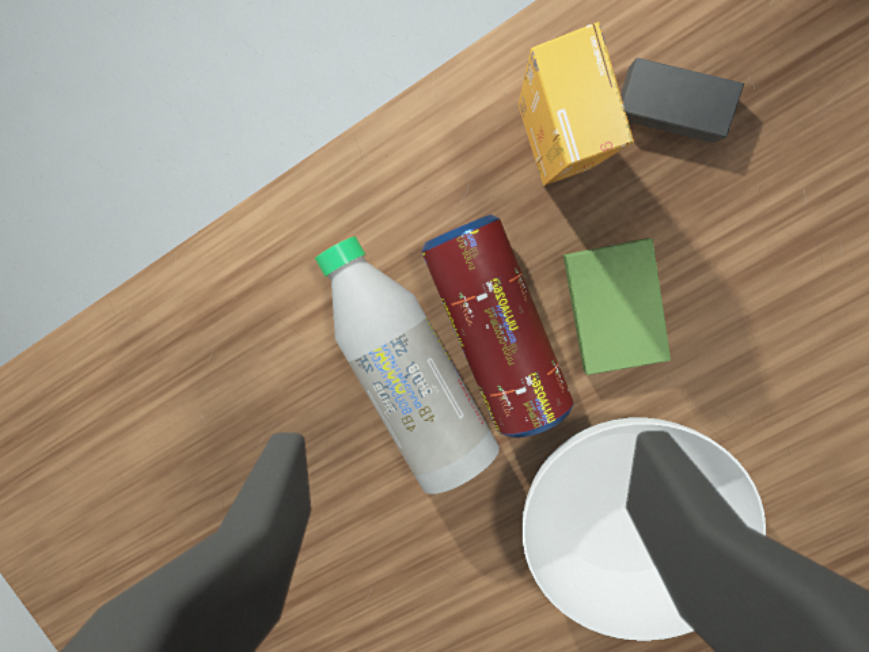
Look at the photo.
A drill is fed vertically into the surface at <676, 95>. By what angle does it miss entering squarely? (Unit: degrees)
Approx. 0 degrees.
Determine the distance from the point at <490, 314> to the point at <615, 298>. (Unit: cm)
Approx. 8.7 centimetres.
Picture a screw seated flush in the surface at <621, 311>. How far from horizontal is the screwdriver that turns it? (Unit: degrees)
Approx. 90 degrees.
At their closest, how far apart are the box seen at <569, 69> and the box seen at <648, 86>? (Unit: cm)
Approx. 2.3 centimetres.
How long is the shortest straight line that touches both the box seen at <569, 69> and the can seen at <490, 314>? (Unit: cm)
Approx. 3.5 centimetres.
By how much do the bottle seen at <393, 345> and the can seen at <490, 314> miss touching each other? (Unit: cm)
Approx. 0.4 centimetres.
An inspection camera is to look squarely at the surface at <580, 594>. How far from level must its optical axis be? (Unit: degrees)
Approx. 28 degrees.
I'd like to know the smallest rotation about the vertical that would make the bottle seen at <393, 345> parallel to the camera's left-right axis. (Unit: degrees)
Approx. 61 degrees.
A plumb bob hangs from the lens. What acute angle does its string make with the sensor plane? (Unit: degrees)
Approx. 79 degrees.
